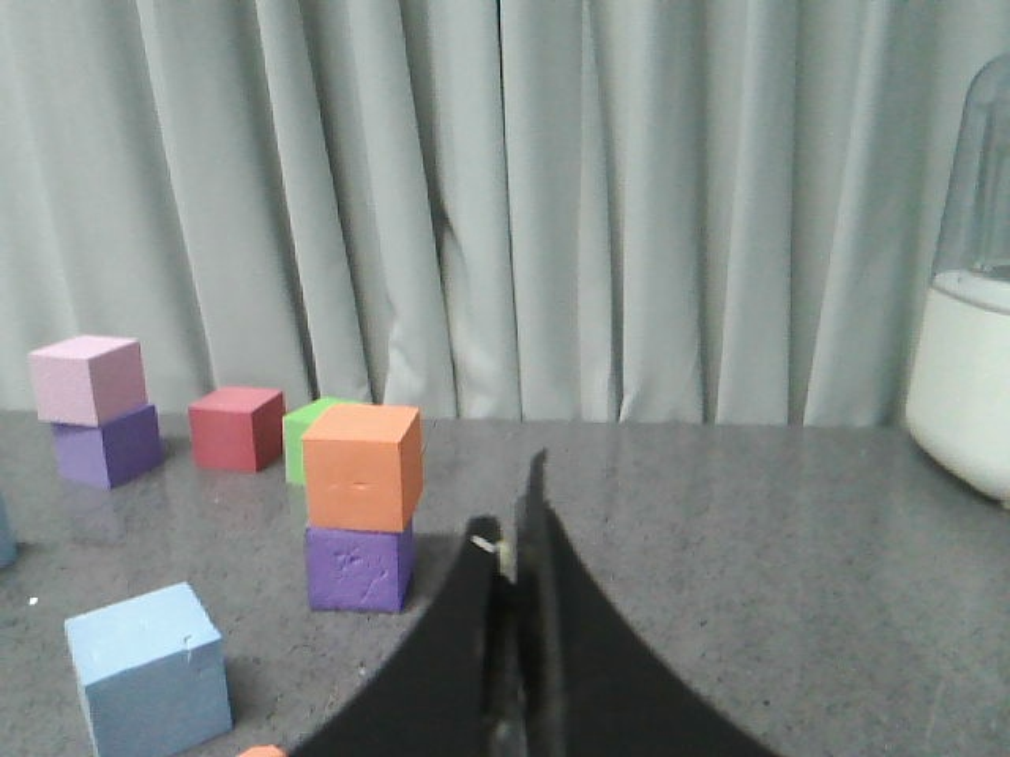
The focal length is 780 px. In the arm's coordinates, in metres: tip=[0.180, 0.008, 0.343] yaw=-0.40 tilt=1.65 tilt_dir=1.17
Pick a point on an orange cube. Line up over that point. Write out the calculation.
Orange cube: pixel (359, 448)
Going straight down, the gripper lands: below the image
Offset right in the image ≈ -0.095 m
Offset up in the image ≈ 0.331 m
Image right, in the arm's axes = (cos(yaw), sin(yaw)) = (cos(-0.40), sin(-0.40)) = (0.921, -0.389)
Image up, in the arm's axes = (-sin(yaw), cos(yaw)) = (0.389, 0.921)
Move = offset right × image right + offset up × image up = -0.095 × (0.921, -0.389) + 0.331 × (0.389, 0.921) = (0.041, 0.342) m
Target = tip + move = (0.180, 0.008) + (0.041, 0.342) = (0.221, 0.350) m
Length of the move = √(0.041² + 0.342²) = 0.344 m
Lined up to begin with (within 0.02 m)? 0.344 ≥ 0.02, so no
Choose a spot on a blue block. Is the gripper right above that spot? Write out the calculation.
Blue block: pixel (149, 655)
Going straight down, the gripper lands: below the image
Offset right in the image ≈ -0.180 m
Offset up in the image ≈ 0.218 m
Image right, in the arm's axes = (cos(yaw), sin(yaw)) = (cos(-0.40), sin(-0.40)) = (0.921, -0.389)
Image up, in the arm's axes = (-sin(yaw), cos(yaw)) = (0.389, 0.921)
Move = offset right × image right + offset up × image up = -0.180 × (0.921, -0.389) + 0.218 × (0.389, 0.921) = (-0.081, 0.271) m
Target = tip + move = (0.180, 0.008) + (-0.081, 0.271) = (0.099, 0.279) m
Length of the move = √((-0.081)² + 0.271²) = 0.283 m
Lined up (within 0.02 m)? 0.283 ≥ 0.02, so no
